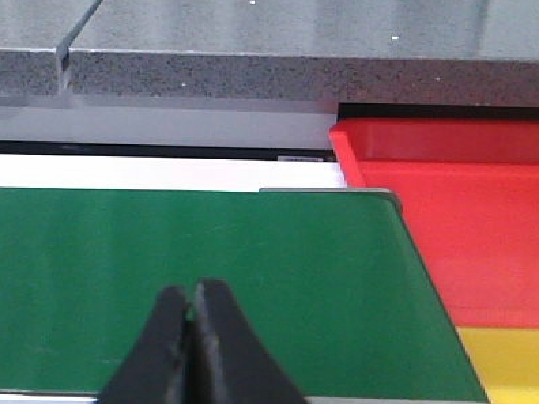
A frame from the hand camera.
If only the right half of the picture were kept, would the part of the red plastic tray at (515, 206) be cropped out?
=> No.
Would shoving the red plastic tray at (515, 206) rightward bring it closer to the middle of the picture?
=> No.
